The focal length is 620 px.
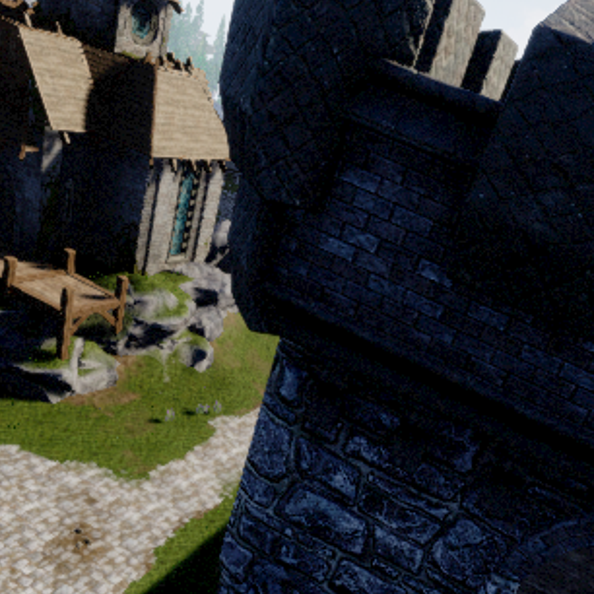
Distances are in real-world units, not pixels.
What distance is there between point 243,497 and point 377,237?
383 centimetres

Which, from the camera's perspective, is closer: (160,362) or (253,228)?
(253,228)

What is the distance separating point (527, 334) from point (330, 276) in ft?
6.05

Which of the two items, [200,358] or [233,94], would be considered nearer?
[233,94]

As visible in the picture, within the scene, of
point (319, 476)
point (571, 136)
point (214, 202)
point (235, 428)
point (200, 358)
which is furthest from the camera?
point (214, 202)

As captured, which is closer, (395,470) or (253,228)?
(253,228)

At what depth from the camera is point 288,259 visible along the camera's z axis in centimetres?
601

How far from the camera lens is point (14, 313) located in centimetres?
2769

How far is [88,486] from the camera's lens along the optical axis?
2326cm

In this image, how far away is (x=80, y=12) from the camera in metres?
31.6

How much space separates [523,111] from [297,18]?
1.85m

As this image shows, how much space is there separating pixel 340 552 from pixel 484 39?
7.38 meters

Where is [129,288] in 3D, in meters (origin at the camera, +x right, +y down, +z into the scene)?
(-7.60, -0.08, 31.03)

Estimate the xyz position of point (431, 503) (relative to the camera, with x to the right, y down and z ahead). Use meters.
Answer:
(1.44, 2.21, 6.23)

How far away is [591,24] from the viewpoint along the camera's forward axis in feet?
14.3

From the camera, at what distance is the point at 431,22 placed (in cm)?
730

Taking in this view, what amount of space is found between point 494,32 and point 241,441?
22483 millimetres

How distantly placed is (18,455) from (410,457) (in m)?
21.7

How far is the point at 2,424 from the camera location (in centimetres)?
2556

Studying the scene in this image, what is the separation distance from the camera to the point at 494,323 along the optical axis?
515cm

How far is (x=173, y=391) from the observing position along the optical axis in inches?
1212

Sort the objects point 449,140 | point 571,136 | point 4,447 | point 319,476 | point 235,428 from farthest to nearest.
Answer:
point 235,428 → point 4,447 → point 319,476 → point 449,140 → point 571,136

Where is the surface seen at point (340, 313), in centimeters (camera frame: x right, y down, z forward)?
(43, 18, 584)
